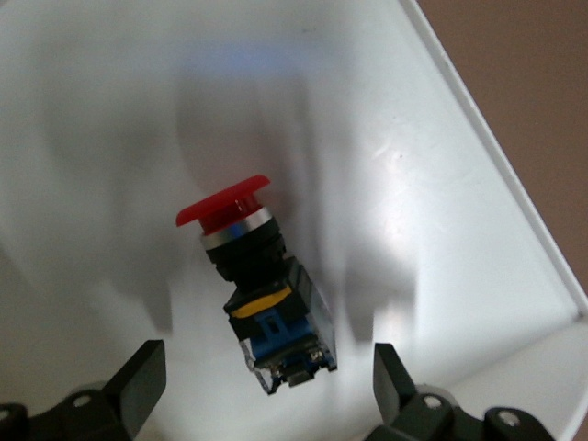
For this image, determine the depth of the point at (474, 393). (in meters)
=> Maybe 0.154 m.
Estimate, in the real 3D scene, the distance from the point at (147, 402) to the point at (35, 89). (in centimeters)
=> Somewhere around 13.5 cm.
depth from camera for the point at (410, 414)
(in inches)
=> Around 3.9 in.
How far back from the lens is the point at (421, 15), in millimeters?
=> Estimated at 141 mm.
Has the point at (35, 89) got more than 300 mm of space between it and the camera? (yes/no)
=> no
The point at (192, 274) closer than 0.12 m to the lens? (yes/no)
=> no
